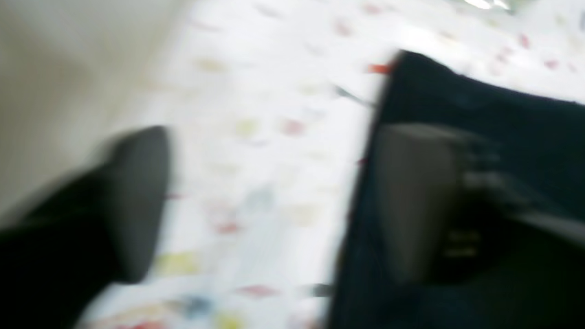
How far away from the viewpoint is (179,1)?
0.688 ft

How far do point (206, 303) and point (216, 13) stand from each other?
15.4 cm

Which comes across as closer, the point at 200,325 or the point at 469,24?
the point at 200,325

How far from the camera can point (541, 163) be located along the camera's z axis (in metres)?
0.183

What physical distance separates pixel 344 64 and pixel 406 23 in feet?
0.150

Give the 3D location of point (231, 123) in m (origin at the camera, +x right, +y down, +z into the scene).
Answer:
(-0.032, -0.021, 0.193)

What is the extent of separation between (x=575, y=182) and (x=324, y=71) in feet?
0.443

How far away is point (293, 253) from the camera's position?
0.588 ft

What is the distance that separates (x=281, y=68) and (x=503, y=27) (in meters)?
0.133

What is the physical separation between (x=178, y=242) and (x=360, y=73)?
12.9cm

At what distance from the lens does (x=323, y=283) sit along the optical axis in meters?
0.177

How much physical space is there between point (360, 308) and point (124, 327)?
0.352 ft

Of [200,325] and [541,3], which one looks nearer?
[200,325]

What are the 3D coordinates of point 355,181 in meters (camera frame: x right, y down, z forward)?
(0.032, 0.009, 0.190)

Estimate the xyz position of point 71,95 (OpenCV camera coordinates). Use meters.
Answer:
(-0.115, -0.036, 0.192)

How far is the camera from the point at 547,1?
22.8 cm

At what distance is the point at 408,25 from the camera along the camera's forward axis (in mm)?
215

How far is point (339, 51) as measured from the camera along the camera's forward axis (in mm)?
208

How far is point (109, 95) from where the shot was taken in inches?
7.59

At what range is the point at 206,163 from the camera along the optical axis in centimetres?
18.6

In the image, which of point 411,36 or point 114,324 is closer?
point 114,324
